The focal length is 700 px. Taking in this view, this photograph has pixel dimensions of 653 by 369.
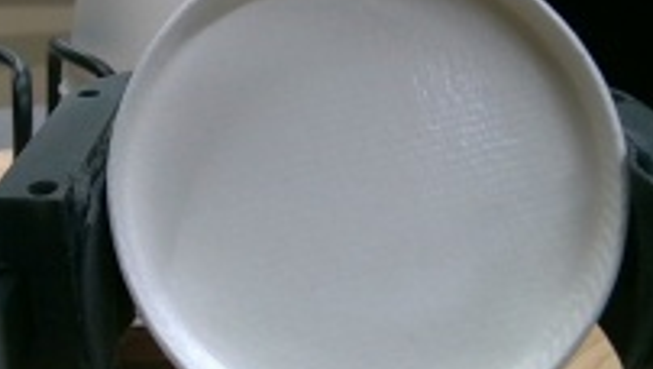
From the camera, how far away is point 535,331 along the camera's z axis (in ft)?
0.285

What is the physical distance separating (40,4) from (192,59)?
1.611 meters

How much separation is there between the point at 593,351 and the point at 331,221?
311 millimetres

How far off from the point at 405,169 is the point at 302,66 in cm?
1.8

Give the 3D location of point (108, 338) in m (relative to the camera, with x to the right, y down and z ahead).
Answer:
(-0.026, 0.018, 0.084)

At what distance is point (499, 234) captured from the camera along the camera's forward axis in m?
0.089

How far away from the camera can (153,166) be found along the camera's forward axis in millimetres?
86

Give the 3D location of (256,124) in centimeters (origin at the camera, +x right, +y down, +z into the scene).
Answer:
(-0.9, -0.8, 8.8)

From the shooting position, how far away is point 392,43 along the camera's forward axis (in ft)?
0.294

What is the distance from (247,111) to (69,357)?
35mm

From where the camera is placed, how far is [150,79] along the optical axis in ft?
0.278

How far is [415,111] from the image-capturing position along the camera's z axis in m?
0.090

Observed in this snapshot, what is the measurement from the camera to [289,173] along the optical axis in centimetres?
8.8

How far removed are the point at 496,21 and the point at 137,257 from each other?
54 millimetres

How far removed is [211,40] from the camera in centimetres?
8.7

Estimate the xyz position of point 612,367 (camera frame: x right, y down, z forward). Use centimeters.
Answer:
(13.3, 8.5, 34.9)

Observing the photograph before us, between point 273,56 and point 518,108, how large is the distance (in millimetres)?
32

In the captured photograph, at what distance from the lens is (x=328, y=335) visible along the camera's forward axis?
86 millimetres
